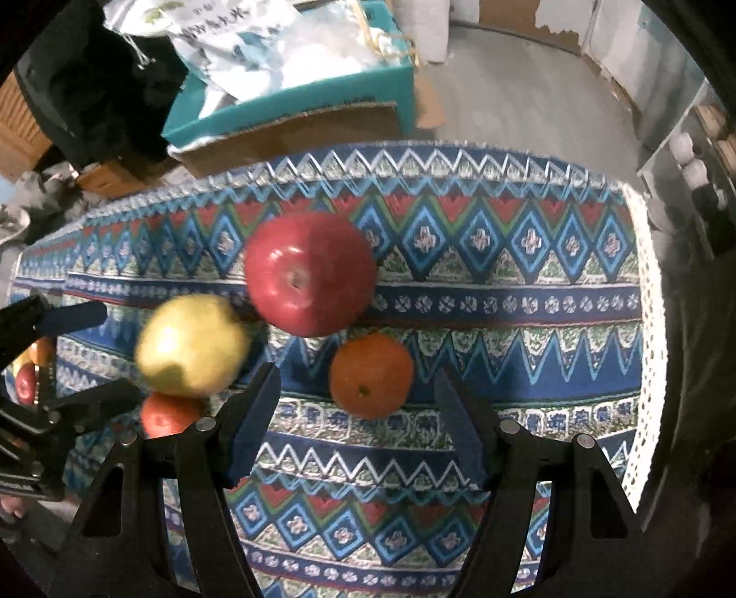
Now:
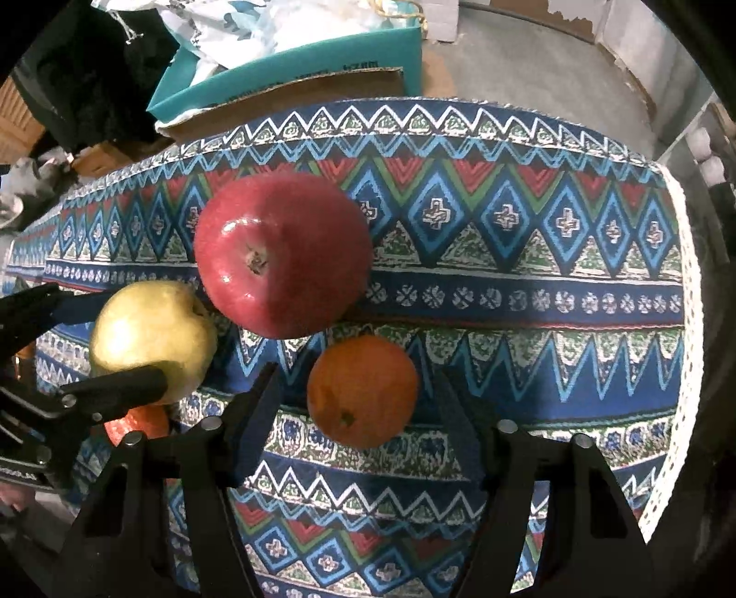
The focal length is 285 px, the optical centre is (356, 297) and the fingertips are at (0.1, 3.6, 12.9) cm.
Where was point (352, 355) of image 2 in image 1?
[362, 350]
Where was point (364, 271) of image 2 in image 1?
[370, 286]
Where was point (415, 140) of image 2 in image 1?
[408, 180]
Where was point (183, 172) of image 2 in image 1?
[214, 202]
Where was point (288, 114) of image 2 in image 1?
[303, 155]
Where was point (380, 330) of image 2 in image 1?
[383, 331]
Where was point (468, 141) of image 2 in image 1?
[449, 180]
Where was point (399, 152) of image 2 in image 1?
[395, 191]
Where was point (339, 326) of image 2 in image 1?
[351, 329]
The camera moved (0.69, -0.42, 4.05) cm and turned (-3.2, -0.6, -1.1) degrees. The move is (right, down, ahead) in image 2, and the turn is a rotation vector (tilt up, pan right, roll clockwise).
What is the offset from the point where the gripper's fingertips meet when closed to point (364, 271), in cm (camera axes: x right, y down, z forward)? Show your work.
Same point in image 1: (370, 286)
Lens distortion: too large to triangulate
Depth by eye ≈ 11.0 cm
Right of the camera = (x − centre x) × depth / focal length = (364 − 356) × 11.0 / 285 = 0.3 cm
Down from the camera = (y − centre y) × depth / focal length = (271 − 297) × 11.0 / 285 = -1.0 cm
From the fingertips = (right, down, depth) − fingertips = (0.3, -1.0, 11.0) − (0.1, 3.6, 12.9) = (0.2, -4.6, -1.9) cm
Would closing now pinch that exact spot? no
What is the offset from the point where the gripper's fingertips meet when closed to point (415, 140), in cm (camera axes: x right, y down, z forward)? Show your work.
Same point in image 1: (408, 180)
Lens distortion: too large to triangulate
Depth by eye ≈ 13.0 cm
Right of the camera ≈ 3.1 cm
Down from the camera ≈ -8.2 cm
From the fingertips = (right, down, depth) − fingertips = (3.1, -8.2, 13.0) − (0.1, 3.6, 12.9) = (3.0, -11.8, 0.1) cm
Would closing now pinch that exact spot? no
